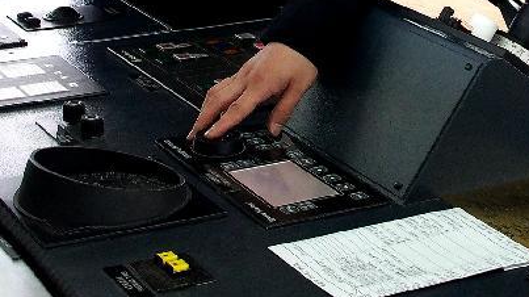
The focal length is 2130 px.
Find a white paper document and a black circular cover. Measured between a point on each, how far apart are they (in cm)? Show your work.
White paper document: at (403, 255), depth ≈ 213.8 cm
Black circular cover: at (97, 188), depth ≈ 217.0 cm
Difference in the image plane ≈ 31.9 cm
Depth difference = 217.0 − 213.8 = 3.2 cm
Straight-line distance = √(difference in the image plane² + depth difference²) = √(31.9² + 3.2²) = 32.1 cm
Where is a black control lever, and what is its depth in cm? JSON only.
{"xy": [517, 9], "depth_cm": 246.3}
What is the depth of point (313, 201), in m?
2.265
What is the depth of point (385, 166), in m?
2.313
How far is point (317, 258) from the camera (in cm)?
212.3
